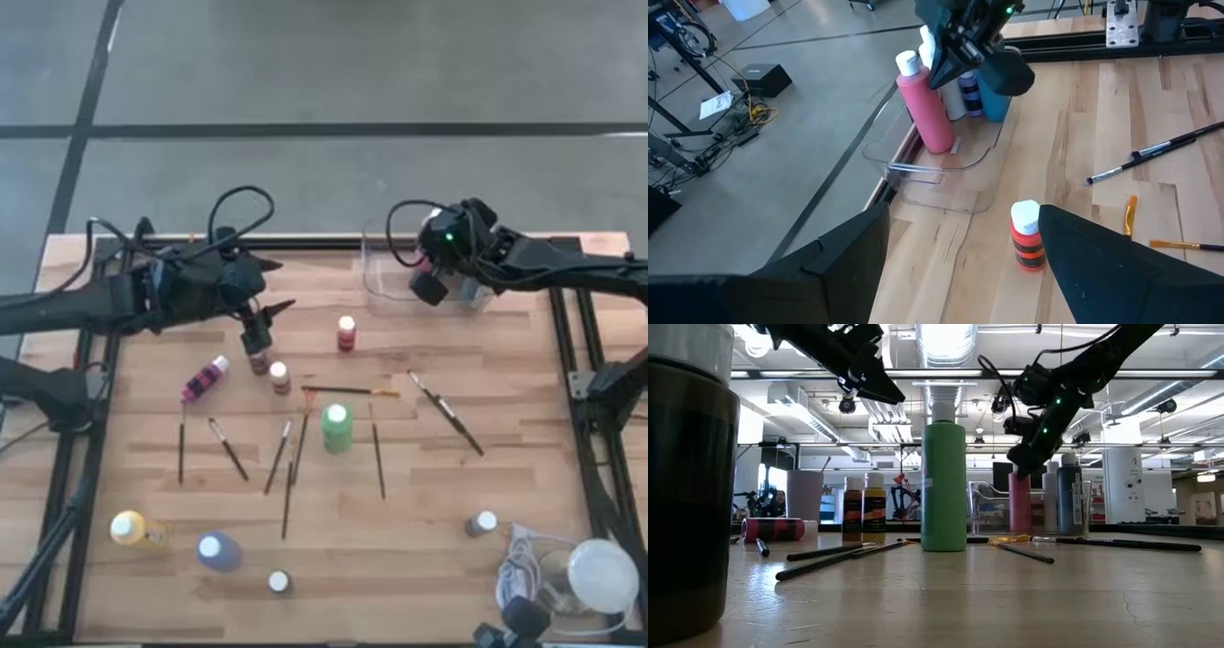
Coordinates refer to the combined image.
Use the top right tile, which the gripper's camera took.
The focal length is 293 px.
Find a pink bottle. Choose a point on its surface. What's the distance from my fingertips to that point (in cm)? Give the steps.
Where the fingertips would meet: at (966, 215), depth ~ 11.0 cm
Pink bottle: at (928, 110), depth ~ 42.0 cm
Forward = object depth - fingertip depth = 42.0 - 11.0 = 31.0 cm
Right of the fingertips ~ -2.5 cm
Down from the fingertips ~ -9.8 cm
Total distance = sqrt(forward**2 + right**2 + down**2) = sqrt(31.0**2 + (-2.5)**2 + (-9.8)**2) = 32.6 cm
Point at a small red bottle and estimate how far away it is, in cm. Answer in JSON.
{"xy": [1026, 236], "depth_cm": 27.4}
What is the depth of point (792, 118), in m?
2.520
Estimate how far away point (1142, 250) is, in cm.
7.0
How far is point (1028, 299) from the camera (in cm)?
30.6
